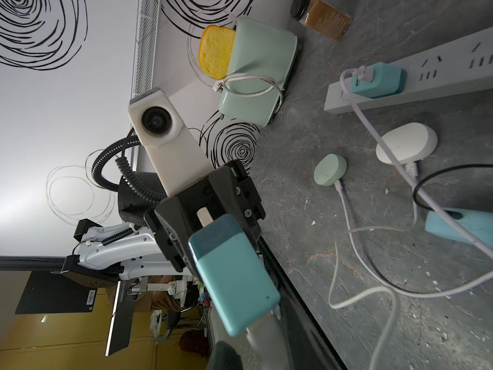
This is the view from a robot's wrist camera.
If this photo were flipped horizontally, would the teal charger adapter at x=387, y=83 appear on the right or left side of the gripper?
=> left
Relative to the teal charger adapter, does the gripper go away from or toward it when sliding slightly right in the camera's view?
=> toward
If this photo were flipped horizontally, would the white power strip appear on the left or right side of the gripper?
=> left
